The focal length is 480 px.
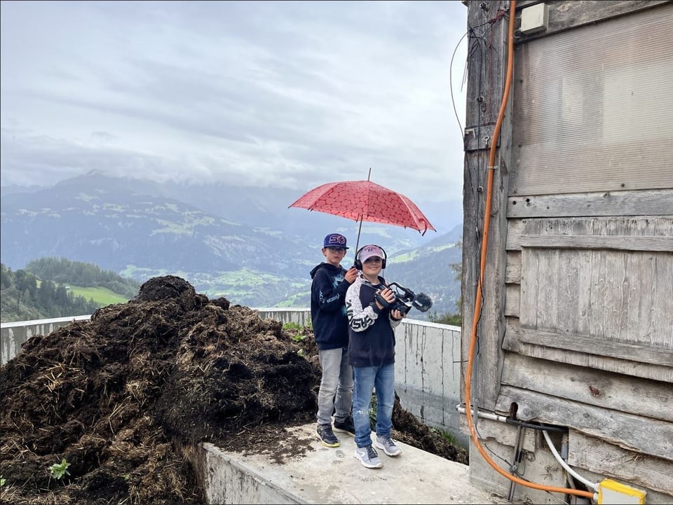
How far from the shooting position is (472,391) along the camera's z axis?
3.68m

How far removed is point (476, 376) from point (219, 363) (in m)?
2.89

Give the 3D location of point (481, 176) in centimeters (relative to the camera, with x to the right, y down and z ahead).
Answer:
(108, -56, 359)

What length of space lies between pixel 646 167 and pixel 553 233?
0.67m

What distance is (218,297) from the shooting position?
7379 millimetres

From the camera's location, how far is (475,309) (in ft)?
11.7

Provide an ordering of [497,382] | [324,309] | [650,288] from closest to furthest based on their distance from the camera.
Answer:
[650,288] → [497,382] → [324,309]

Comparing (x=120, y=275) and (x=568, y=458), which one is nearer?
(x=568, y=458)

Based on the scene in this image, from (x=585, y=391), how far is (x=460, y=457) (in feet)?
12.6

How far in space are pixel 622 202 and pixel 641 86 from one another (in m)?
0.71

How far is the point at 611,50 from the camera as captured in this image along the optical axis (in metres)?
3.07

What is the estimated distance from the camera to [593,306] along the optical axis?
123 inches

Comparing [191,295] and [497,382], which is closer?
[497,382]

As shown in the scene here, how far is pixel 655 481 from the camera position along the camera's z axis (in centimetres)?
287

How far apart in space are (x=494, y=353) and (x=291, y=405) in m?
2.48

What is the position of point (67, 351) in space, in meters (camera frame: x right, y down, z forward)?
(-3.12, 1.15, 5.62)

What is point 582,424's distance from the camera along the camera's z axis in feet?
10.3

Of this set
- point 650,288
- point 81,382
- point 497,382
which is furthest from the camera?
point 81,382

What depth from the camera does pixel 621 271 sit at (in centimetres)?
302

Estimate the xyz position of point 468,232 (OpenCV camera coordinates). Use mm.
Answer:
(1004, -154, 3684)

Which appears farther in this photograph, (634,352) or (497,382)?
(497,382)

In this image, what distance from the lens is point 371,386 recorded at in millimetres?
4047

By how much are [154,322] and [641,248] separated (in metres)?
5.28
